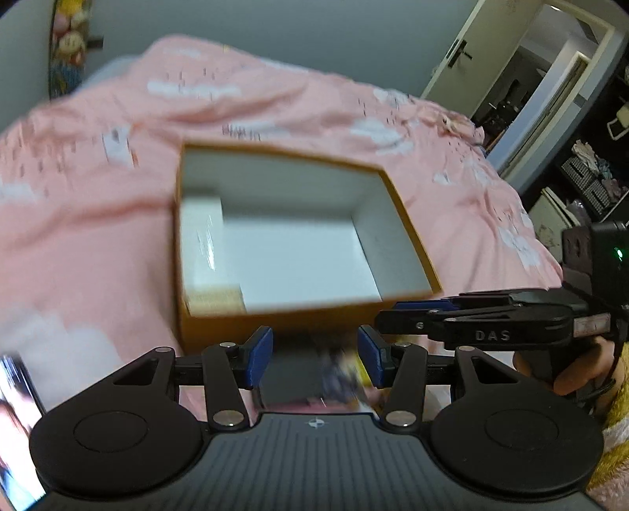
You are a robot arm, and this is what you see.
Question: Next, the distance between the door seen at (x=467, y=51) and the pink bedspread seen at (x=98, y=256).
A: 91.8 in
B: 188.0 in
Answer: A

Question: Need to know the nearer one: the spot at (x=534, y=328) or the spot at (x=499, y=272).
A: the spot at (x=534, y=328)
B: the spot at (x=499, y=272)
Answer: A

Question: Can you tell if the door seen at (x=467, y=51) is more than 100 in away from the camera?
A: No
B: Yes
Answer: A

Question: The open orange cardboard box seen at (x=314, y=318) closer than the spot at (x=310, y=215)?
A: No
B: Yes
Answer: B

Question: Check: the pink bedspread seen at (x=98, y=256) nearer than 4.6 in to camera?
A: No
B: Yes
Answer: A

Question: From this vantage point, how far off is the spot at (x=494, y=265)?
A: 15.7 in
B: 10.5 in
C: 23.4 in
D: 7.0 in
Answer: A

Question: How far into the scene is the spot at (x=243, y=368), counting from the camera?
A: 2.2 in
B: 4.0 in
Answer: B

